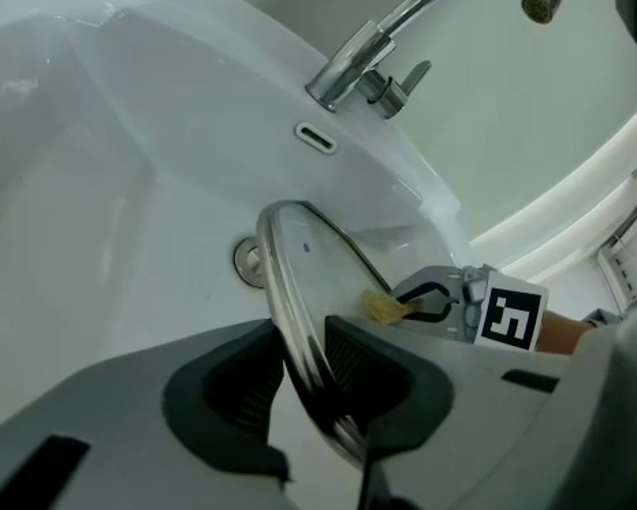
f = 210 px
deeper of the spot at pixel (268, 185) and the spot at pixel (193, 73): The spot at pixel (268, 185).
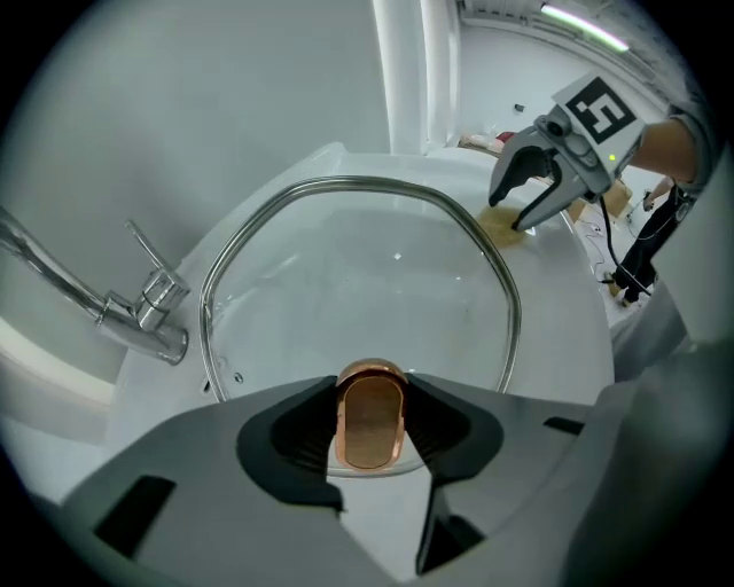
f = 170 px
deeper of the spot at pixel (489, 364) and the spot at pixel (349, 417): The spot at pixel (489, 364).
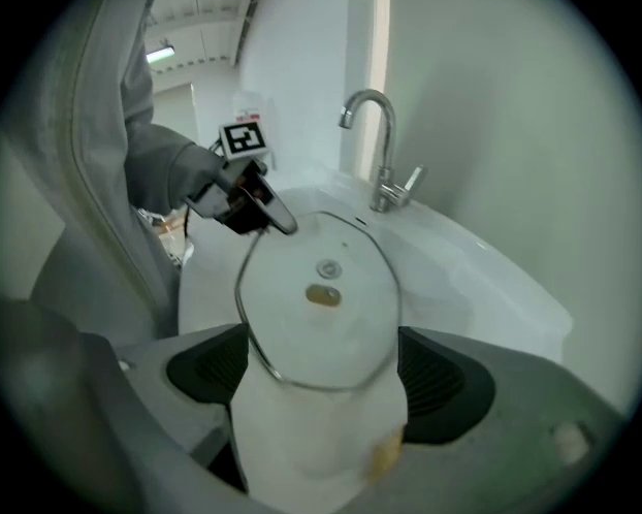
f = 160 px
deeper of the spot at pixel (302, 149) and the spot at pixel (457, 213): The spot at pixel (302, 149).
